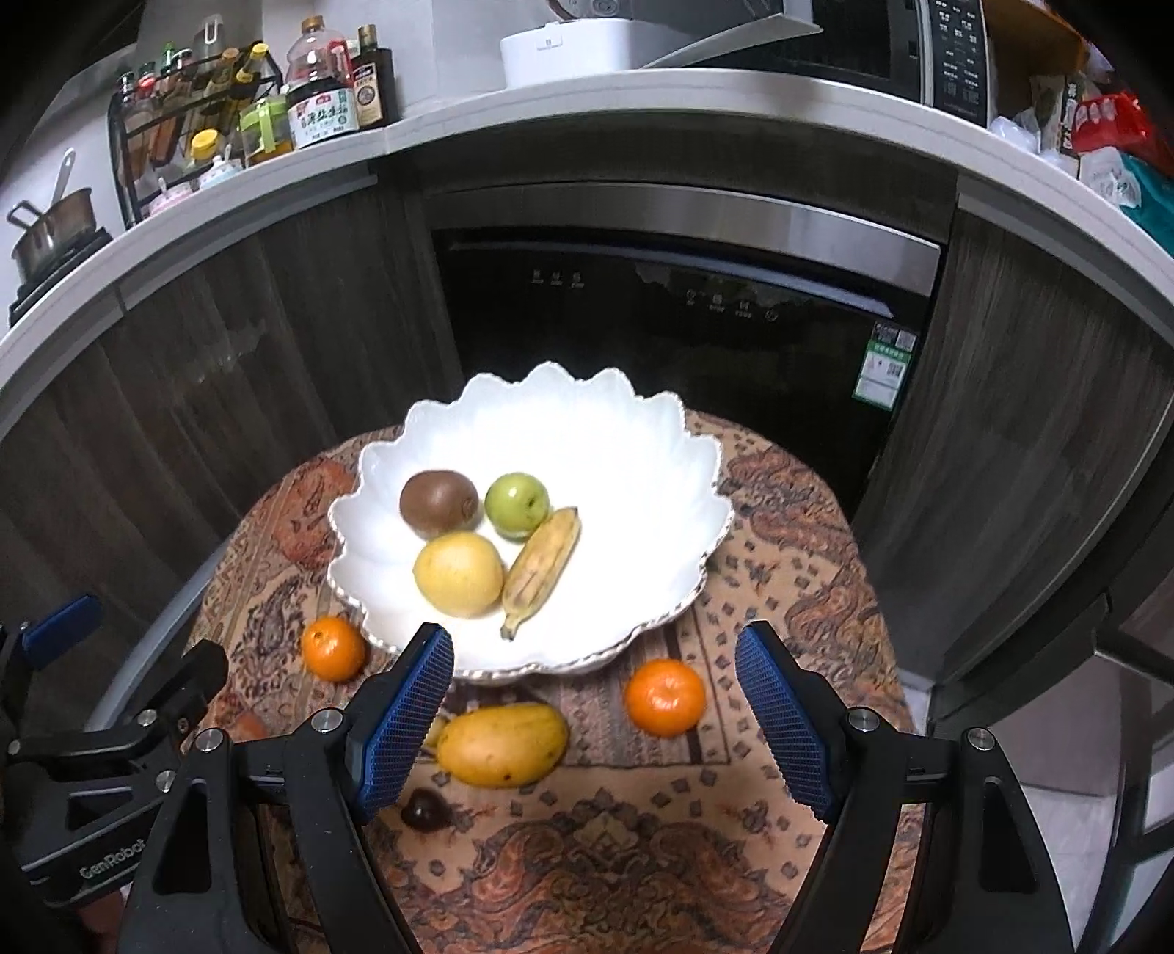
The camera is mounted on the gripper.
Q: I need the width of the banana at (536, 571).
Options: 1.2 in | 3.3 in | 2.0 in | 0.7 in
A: 1.2 in
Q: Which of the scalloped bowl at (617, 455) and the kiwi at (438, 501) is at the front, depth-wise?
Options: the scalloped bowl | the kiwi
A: the kiwi
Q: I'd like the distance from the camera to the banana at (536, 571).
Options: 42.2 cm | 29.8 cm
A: 29.8 cm
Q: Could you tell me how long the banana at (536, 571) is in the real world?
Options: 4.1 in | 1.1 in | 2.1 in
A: 4.1 in
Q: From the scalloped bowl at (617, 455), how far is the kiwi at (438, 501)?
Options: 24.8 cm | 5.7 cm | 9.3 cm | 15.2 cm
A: 15.2 cm
